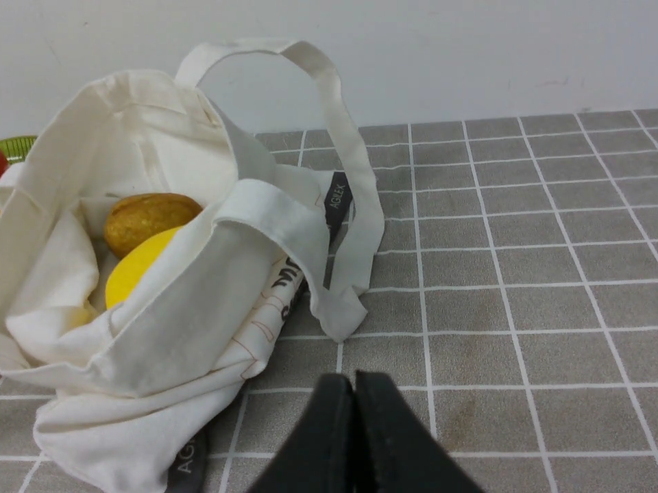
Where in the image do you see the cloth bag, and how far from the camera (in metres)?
(170, 322), 0.283 metres

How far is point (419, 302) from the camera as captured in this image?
0.379 m

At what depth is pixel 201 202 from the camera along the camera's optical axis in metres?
0.447

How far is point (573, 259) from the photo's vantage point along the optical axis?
39.7 centimetres

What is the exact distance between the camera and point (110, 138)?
46.0 cm

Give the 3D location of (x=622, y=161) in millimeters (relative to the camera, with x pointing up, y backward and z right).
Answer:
(67, -493, 232)

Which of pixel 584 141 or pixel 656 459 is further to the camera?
pixel 584 141

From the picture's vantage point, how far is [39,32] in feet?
1.825

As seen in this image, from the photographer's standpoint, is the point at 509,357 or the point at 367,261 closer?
the point at 509,357

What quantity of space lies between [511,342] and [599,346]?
0.045 meters

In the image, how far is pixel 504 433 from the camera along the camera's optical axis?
29.4 centimetres

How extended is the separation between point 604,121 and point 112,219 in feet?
1.384

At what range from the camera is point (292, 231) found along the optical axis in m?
0.284

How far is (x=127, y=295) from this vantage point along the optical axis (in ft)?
1.022

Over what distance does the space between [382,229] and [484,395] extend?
0.516 feet

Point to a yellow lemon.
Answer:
(138, 270)

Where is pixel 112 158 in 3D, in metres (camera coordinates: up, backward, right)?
(0.065, -0.463, -0.160)

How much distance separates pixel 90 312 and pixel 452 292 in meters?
0.211

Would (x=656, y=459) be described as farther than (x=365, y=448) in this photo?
Yes
